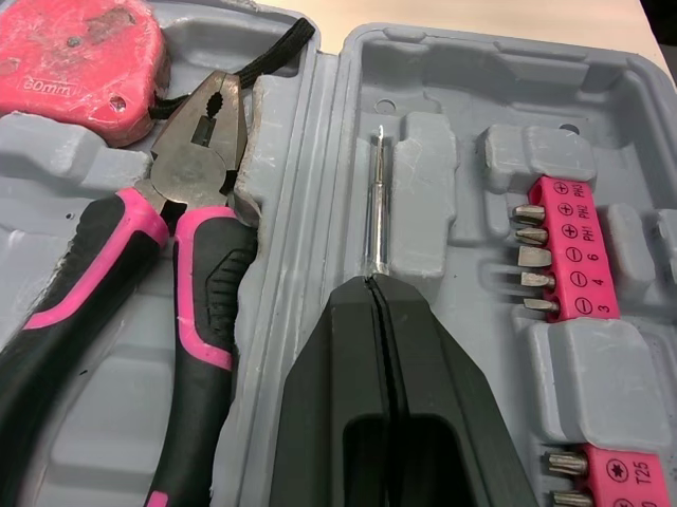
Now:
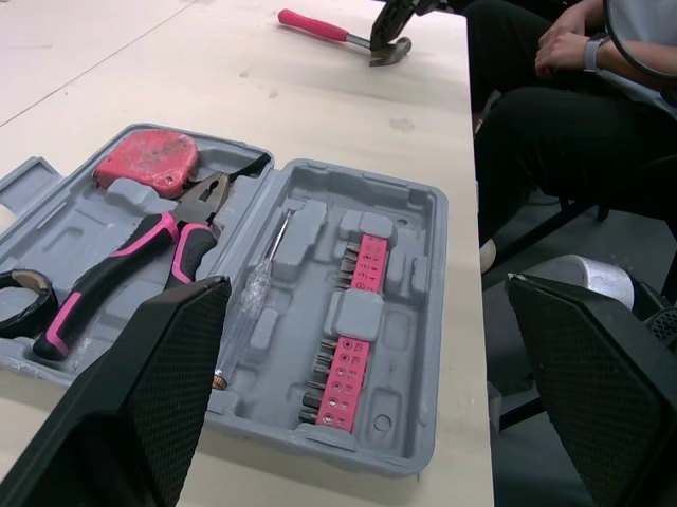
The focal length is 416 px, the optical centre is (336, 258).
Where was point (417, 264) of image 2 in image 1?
[666, 232]
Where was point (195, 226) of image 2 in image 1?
[203, 215]
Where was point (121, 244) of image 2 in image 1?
[47, 286]
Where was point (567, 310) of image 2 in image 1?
on the gripper
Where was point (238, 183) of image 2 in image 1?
[263, 93]
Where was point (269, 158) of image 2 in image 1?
[311, 31]
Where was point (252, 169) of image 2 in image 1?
[280, 57]
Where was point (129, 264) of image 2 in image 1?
[79, 331]
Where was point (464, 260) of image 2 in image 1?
out of view
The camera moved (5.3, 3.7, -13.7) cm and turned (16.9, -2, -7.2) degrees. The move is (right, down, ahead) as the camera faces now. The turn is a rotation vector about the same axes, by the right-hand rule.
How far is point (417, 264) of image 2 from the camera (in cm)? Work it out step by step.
Same point in image 1: (666, 232)
Lens distortion: small
With the camera's turn undone = (666, 232) rotated by (-16.9, 2, 7.2) degrees = (698, 404)
Disparity in x = 698 - 417 = 281 px
Pixels from centre = 698 - 336 = 362 px
Depth = (focal length * move right - pixels from centre * move ahead) / disparity = (416 * 5.3 - 362 * (-13.7)) / 281 = (2204.8 - (-4959.4)) / 281 = 7164.2 / 281 = 25.5 cm
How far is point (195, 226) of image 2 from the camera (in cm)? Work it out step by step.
Same point in image 1: (203, 215)
Lens distortion: small
With the camera's turn undone = (203, 215) rotated by (-16.9, 2, 7.2) degrees = (217, 323)
Disparity in y = 323 - 226 = 97 px
Pixels from centre = 323 - 258 = 65 px
Depth = (focal length * move down - pixels from centre * move ahead) / disparity = (416 * 3.7 - 65 * (-13.7)) / 97 = (1539.2 - (-890.5)) / 97 = 2429.7 / 97 = 25.0 cm
